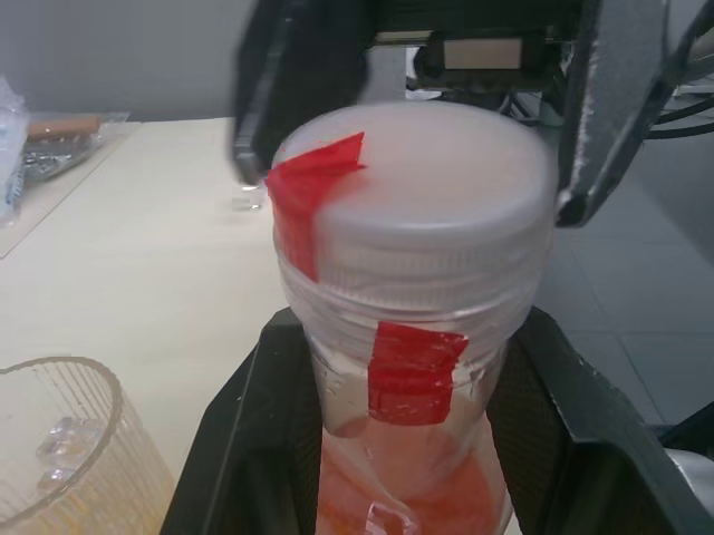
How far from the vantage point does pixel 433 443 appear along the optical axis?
0.071 meters

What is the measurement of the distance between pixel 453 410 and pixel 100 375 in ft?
0.478

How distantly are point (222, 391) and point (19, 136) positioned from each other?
503 mm

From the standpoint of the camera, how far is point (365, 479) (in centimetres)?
8.1

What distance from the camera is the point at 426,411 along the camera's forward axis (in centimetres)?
6.4

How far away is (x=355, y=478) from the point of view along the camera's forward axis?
82mm

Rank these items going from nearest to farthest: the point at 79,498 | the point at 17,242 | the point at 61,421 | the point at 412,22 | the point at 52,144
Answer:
1. the point at 412,22
2. the point at 79,498
3. the point at 61,421
4. the point at 17,242
5. the point at 52,144

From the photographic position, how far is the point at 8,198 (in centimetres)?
42.5

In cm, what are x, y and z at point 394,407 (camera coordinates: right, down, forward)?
(0.5, 2.0, 6.3)

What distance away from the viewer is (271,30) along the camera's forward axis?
8.0cm

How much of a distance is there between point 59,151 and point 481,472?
0.589 m

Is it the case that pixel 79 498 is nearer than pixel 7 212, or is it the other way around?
pixel 79 498

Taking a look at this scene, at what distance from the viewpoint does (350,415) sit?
0.069m

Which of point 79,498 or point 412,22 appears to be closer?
point 412,22

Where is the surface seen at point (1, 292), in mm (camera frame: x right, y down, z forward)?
(-279, 19, 338)

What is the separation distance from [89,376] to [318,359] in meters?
0.141

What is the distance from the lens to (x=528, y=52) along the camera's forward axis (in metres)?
0.106

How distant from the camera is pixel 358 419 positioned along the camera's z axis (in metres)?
0.069

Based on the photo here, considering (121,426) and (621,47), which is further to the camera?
(121,426)

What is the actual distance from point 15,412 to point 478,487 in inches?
6.79

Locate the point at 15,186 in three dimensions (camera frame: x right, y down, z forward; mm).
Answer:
(-345, -81, 434)

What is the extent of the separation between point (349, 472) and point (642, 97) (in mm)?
77

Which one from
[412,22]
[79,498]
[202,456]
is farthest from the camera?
[79,498]
